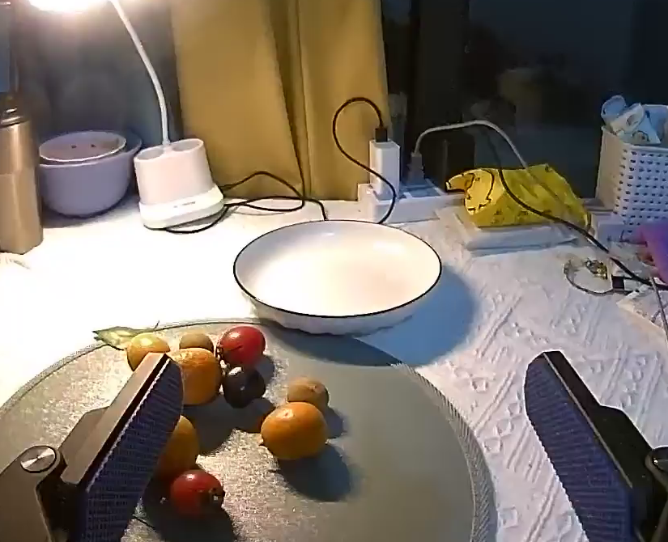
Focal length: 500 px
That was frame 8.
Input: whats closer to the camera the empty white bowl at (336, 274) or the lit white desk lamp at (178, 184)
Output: The empty white bowl.
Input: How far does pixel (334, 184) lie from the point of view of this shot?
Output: 62.4 centimeters.
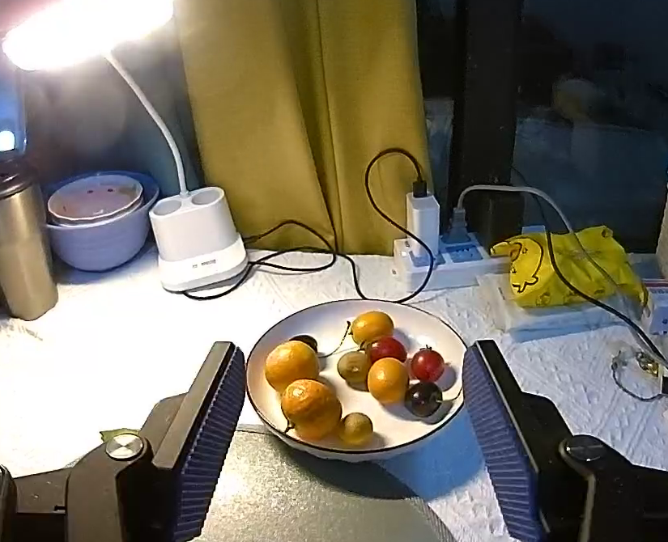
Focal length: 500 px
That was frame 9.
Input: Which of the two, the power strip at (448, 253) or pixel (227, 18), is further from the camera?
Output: The power strip at (448, 253).
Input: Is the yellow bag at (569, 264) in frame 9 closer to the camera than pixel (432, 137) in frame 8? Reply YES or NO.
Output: YES.
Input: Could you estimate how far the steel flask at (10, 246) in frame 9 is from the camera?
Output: 42.0 centimeters.
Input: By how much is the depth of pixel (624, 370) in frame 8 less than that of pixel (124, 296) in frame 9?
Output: 19.5 centimeters.
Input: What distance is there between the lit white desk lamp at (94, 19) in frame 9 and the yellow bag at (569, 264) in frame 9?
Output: 45.9 centimeters.
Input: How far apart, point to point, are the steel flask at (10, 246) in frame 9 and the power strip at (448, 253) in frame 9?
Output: 45.3 centimeters.
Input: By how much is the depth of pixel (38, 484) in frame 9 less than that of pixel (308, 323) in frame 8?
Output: 28.7 centimeters.
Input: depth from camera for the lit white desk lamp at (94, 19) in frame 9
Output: 32.6 centimeters.
